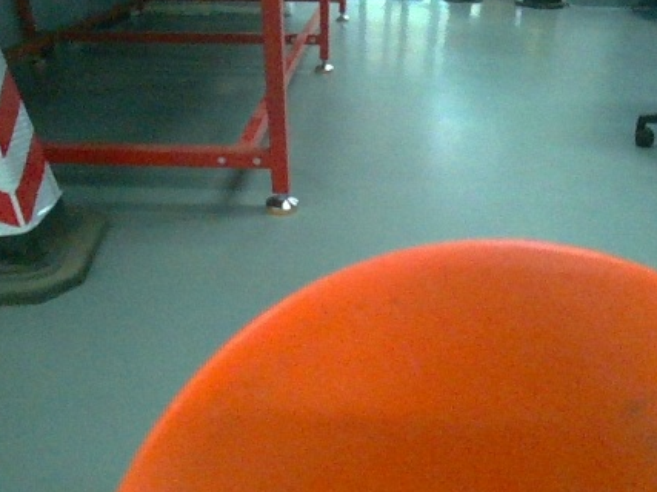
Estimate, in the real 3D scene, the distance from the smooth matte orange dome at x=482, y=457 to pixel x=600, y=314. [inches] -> Just about 1.1 inches.
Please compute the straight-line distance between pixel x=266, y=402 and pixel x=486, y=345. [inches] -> The distance is about 1.2 inches.
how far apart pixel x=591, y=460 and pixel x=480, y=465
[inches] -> Approximately 0.5 inches.
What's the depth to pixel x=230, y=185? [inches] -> The depth is 64.0 inches.
